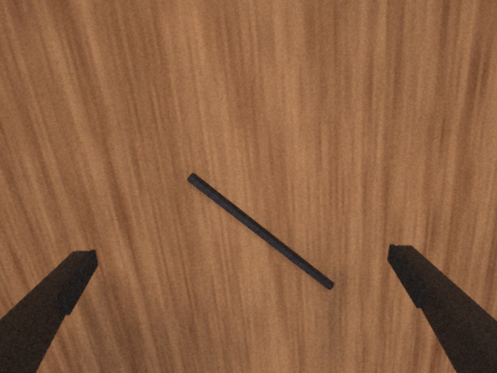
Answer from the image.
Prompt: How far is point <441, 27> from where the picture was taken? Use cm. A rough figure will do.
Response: Approximately 13 cm

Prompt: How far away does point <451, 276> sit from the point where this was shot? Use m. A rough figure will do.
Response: Approximately 0.17 m

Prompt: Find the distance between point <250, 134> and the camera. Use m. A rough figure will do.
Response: Approximately 0.14 m

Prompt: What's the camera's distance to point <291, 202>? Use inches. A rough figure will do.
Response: Approximately 6 in

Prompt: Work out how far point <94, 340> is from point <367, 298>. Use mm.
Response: Approximately 128 mm

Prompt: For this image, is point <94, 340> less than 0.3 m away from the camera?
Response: Yes

